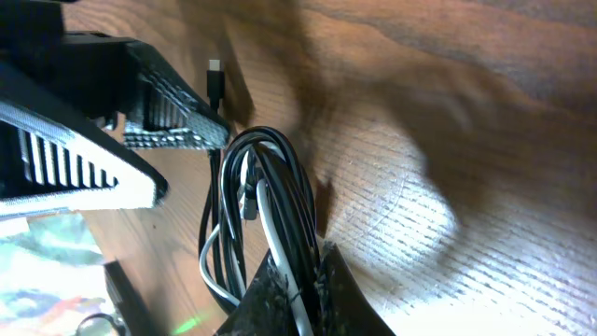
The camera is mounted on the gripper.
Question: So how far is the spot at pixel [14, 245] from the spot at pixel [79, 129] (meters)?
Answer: roughly 0.927 m

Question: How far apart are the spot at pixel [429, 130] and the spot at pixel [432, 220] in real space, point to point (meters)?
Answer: roughly 0.035 m

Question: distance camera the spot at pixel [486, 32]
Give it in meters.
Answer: roughly 0.095 m

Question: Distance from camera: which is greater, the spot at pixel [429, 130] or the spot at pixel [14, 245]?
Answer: the spot at pixel [14, 245]

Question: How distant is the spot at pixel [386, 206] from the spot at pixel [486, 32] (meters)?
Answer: roughly 0.073 m

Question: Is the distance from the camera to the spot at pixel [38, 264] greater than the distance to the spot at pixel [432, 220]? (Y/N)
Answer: Y

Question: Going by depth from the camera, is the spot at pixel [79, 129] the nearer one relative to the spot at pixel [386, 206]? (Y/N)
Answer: Y

